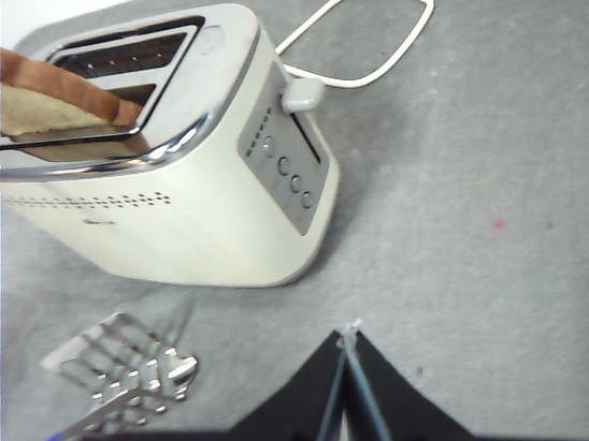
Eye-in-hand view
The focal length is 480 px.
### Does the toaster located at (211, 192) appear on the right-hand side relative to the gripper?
No

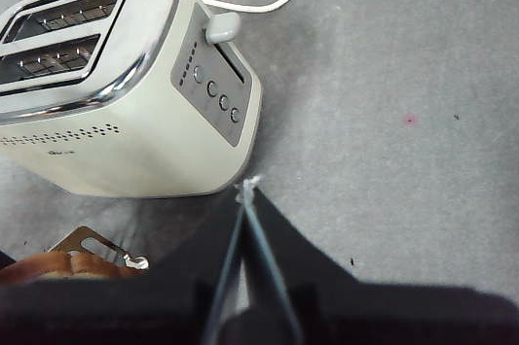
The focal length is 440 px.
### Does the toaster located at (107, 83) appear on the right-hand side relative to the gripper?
No

